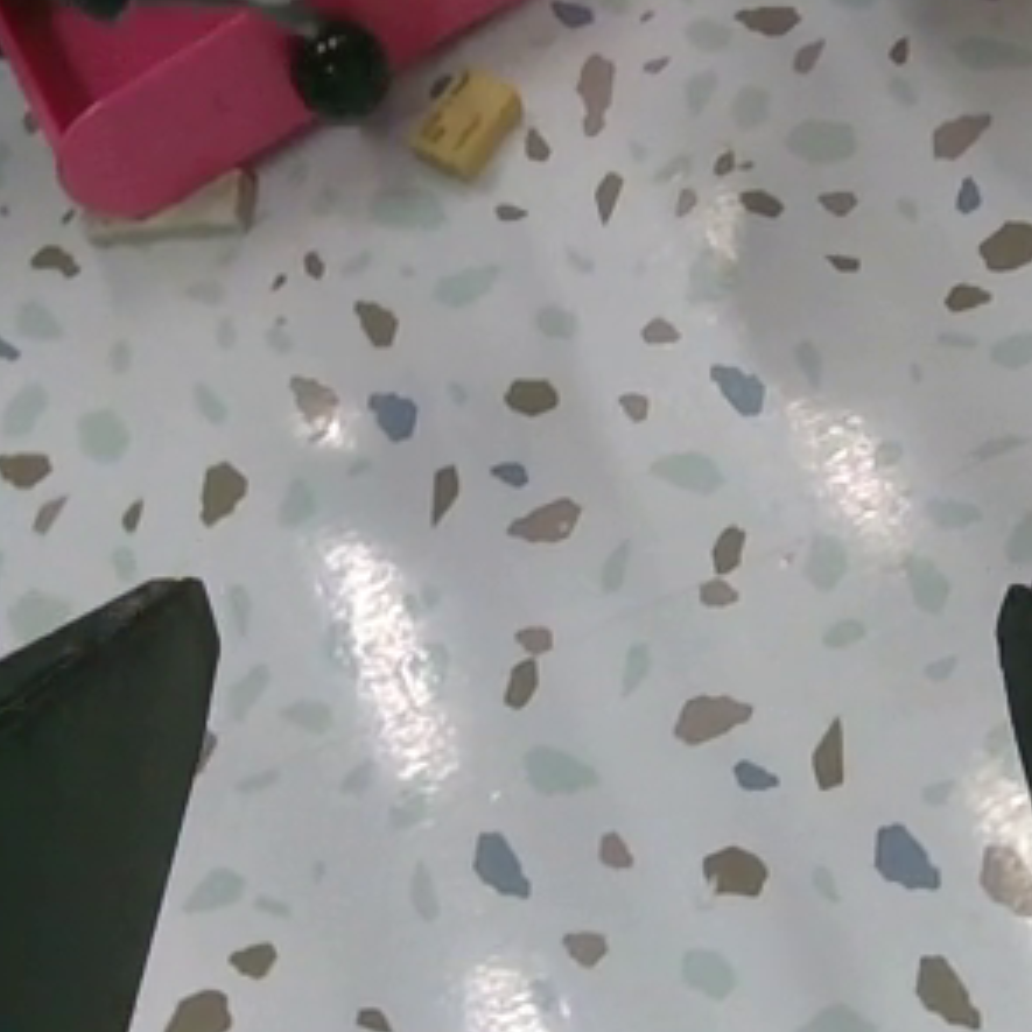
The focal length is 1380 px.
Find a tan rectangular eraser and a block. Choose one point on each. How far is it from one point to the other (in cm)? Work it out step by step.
Tan rectangular eraser: pixel (481, 110), depth ≈ 43.1 cm
Block: pixel (222, 208), depth ≈ 43.7 cm
Offset in the image plane ≈ 8.8 cm
Depth offset = 43.7 − 43.1 = 0.6 cm
Distance = √(offset in the image plane² + depth offset²) = √(8.8² + 0.6²) = 8.8 cm
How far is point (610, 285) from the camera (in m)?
0.414
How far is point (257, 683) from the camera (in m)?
0.387
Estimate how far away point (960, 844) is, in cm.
33.9
